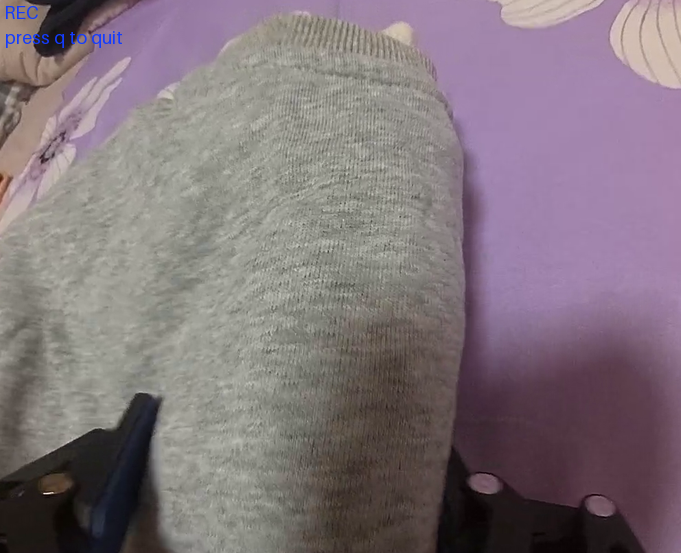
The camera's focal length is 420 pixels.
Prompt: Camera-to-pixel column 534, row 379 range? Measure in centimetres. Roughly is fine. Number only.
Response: 11

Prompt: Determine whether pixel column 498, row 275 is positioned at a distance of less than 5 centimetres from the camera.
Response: No

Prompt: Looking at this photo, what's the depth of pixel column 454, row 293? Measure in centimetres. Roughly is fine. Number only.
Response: 9

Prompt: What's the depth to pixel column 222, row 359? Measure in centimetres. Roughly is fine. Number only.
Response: 8

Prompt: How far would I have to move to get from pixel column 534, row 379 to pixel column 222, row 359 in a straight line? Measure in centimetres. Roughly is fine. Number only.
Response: 8

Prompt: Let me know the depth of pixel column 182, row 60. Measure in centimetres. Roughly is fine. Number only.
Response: 32

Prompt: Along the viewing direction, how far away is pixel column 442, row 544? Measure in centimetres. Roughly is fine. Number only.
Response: 7

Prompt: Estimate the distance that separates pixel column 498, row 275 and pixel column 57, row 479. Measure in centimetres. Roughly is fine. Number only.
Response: 13

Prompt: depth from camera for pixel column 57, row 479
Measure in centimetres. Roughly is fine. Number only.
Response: 6

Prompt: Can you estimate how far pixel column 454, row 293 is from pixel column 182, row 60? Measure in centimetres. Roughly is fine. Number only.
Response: 34

